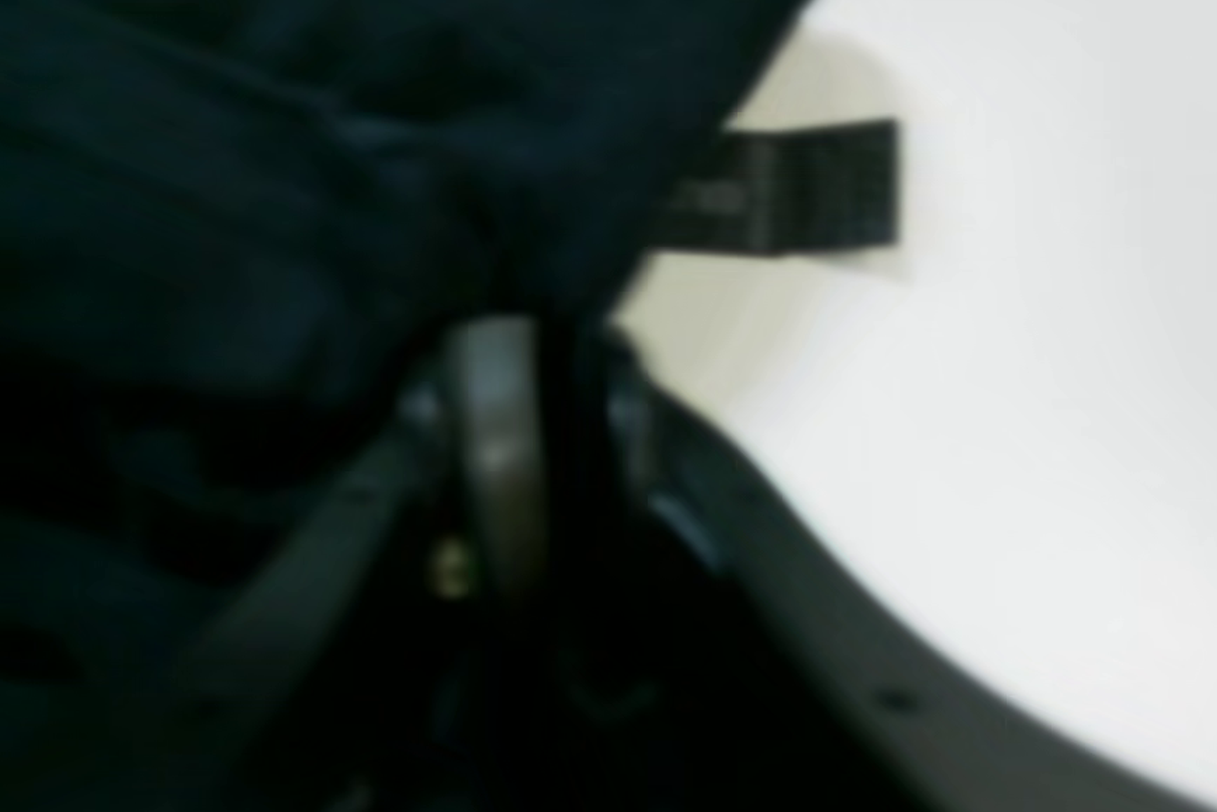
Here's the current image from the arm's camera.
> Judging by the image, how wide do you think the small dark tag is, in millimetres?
approximately 19 mm
